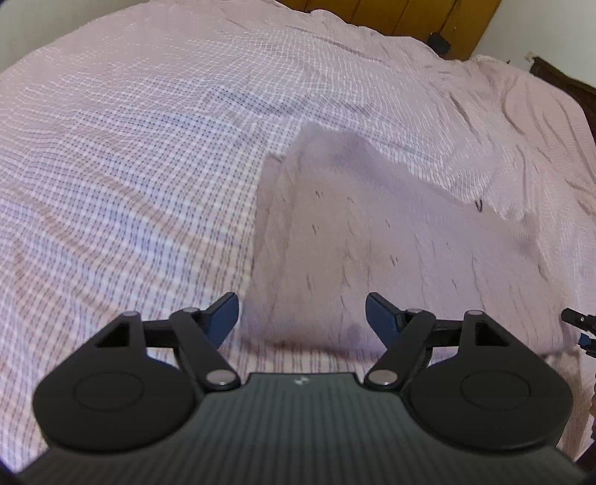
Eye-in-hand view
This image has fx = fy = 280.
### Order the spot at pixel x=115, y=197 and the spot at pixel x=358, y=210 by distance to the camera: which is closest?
the spot at pixel x=115, y=197

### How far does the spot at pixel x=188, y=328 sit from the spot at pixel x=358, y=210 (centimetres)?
22.0 cm

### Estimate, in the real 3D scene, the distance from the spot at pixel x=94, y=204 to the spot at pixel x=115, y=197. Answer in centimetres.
2.1 cm

